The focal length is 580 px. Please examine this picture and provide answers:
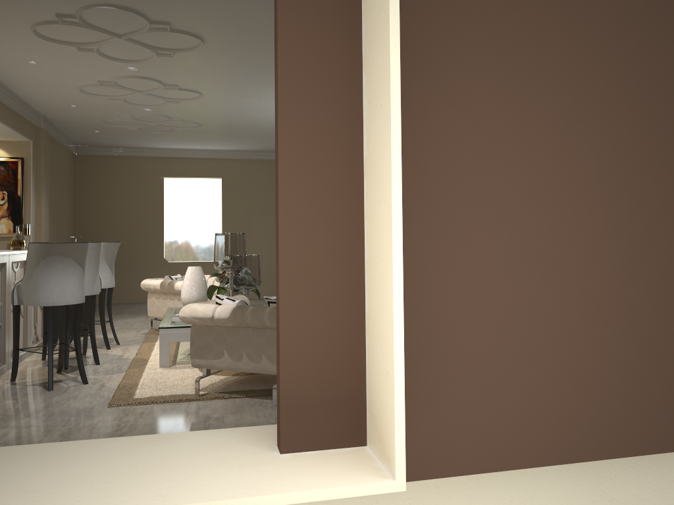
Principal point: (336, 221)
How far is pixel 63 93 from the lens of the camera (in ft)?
18.5

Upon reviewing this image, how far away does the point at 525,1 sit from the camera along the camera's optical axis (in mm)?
1013

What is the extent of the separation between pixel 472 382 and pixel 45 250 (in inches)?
135

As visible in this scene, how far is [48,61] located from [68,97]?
1.23 meters

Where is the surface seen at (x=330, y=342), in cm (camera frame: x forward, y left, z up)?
(91, 1, -19)

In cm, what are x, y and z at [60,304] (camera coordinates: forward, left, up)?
(374, 177, -54)

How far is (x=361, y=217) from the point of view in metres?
0.93

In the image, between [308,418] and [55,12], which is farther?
[55,12]

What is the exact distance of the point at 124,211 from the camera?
29.5 ft

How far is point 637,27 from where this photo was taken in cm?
106

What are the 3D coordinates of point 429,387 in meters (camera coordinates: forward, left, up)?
(0.95, -0.15, -0.27)

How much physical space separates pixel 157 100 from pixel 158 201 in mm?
3404

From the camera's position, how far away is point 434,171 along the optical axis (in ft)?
3.16

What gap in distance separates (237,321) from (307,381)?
2.58 meters

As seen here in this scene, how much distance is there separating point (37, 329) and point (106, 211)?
159 inches

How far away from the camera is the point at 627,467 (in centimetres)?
118

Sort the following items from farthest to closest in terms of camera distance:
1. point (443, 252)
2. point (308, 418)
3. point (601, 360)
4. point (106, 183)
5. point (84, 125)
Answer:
point (106, 183) → point (84, 125) → point (601, 360) → point (443, 252) → point (308, 418)

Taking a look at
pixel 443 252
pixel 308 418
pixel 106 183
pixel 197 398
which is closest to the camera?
pixel 308 418

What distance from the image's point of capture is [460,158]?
38.3 inches

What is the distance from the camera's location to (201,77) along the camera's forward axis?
511cm

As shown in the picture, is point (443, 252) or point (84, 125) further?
point (84, 125)

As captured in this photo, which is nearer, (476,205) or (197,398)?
(476,205)

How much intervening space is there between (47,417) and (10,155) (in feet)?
14.1
